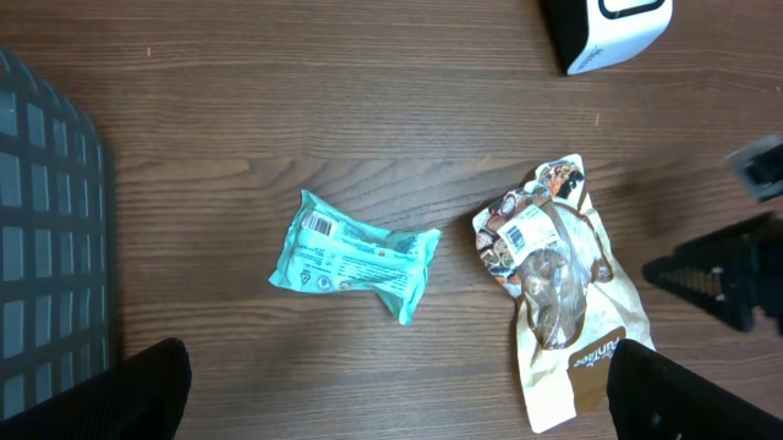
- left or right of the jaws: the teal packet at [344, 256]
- left
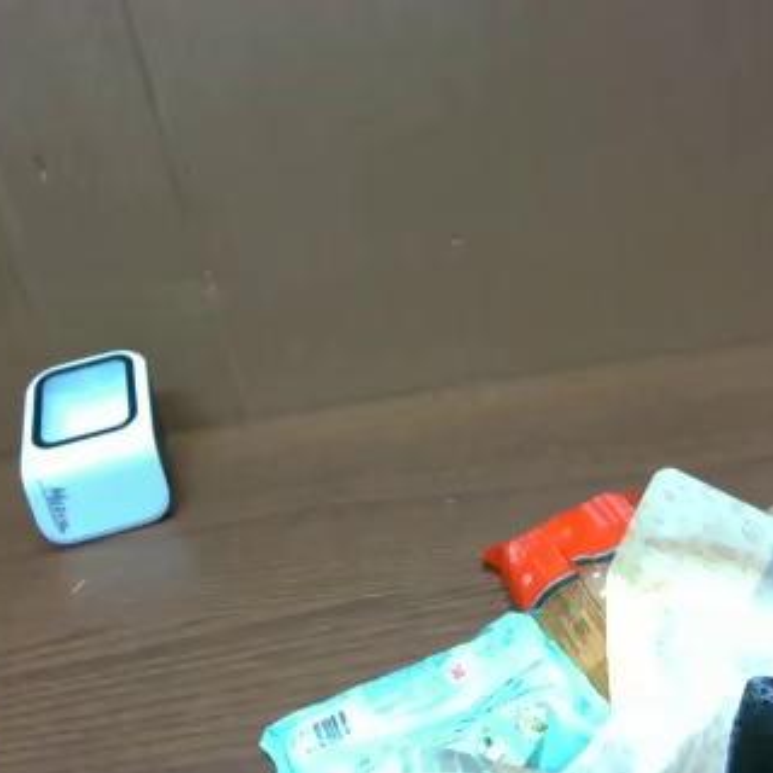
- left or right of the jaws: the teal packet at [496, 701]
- right
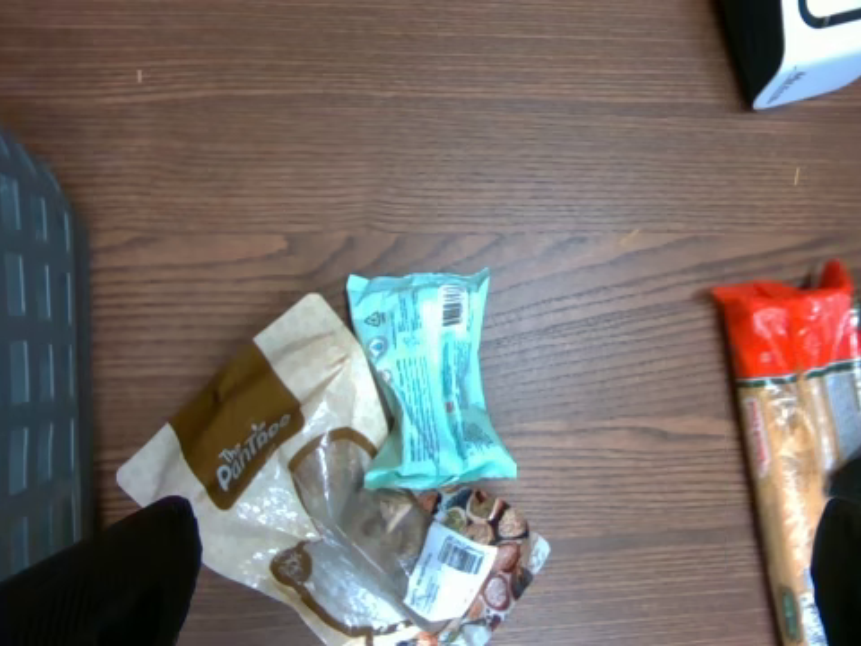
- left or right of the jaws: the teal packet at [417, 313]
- left
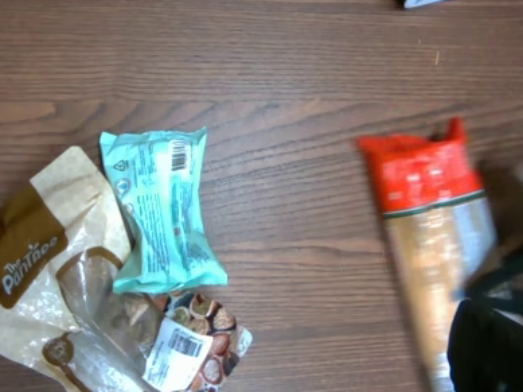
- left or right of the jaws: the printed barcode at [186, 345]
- left
